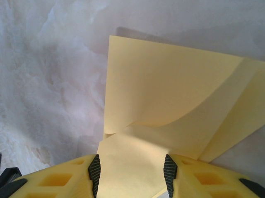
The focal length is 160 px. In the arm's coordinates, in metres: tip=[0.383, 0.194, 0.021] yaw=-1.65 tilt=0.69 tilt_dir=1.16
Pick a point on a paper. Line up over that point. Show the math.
Paper: pixel (165, 95)
Where the gripper would land: (143, 154)
Offset right in the picture ≈ 0.012 m
Offset up in the picture ≈ 0.039 m
Picture right, in the arm's axes = (cos(yaw), sin(yaw)) = (cos(-1.65), sin(-1.65)) = (-0.079, -0.997)
Picture up, in the arm's axes = (-sin(yaw), cos(yaw)) = (0.997, -0.079)
Move = offset right × picture right + offset up × picture up = 0.012 × (-0.079, -0.997) + 0.039 × (0.997, -0.079) = (0.038, -0.015) m
Goal = tip + move = (0.383, 0.194) + (0.038, -0.015) = (0.421, 0.179) m
Length of the move = √(0.038² + (-0.015)²) = 0.041 m
Lined up before the move (within 0.02 m)? 0.041 ≥ 0.02, so no
